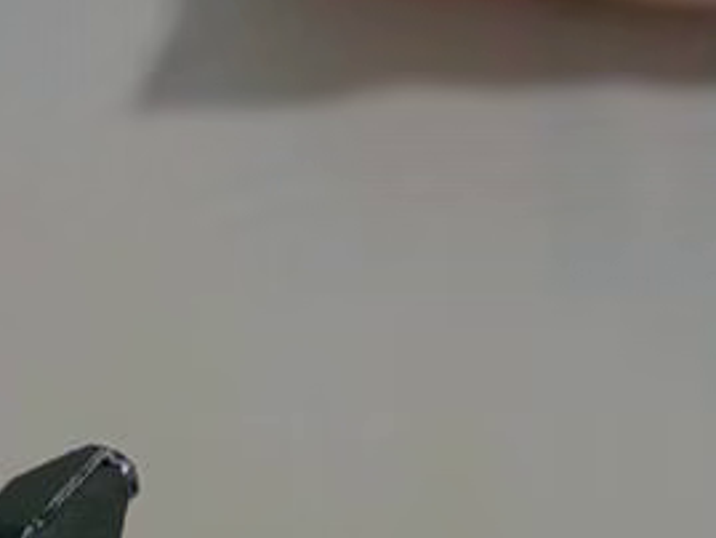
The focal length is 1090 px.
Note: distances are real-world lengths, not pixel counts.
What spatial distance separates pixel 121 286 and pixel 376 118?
9.5 cm

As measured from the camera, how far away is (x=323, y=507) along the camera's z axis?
0.253m

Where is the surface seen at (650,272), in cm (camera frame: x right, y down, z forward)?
(8.0, 0.1, 29.6)

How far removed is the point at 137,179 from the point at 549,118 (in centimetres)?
12.7

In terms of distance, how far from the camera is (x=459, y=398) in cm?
27.2

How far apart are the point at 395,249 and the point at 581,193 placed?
58 mm

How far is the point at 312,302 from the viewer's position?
0.971 ft

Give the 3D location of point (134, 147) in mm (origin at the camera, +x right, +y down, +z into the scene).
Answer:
(-69, -37, 343)

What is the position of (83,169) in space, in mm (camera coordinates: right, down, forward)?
(-84, -30, 339)

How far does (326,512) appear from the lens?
0.829 feet

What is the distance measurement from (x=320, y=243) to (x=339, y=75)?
70 millimetres

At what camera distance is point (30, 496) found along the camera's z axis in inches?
3.62

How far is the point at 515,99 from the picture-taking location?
0.343m

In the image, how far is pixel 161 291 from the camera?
0.994ft

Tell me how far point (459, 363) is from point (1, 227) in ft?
0.477

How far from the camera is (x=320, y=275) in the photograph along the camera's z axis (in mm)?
302

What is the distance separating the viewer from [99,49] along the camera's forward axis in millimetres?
378

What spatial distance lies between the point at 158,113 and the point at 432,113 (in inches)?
3.43
